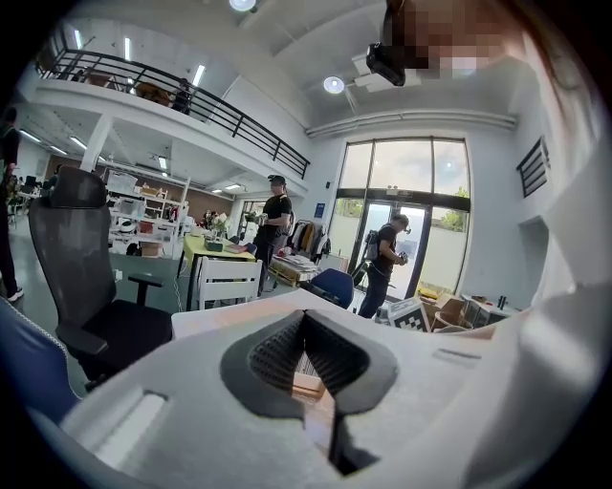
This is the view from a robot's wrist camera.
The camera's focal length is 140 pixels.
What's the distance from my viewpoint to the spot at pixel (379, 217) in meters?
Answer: 3.45m
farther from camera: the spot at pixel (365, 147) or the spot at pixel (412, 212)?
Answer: the spot at pixel (365, 147)
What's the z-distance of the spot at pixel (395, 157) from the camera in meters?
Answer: 3.27m
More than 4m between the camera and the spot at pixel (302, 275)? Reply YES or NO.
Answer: NO
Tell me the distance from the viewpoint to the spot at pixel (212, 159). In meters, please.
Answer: 3.18m
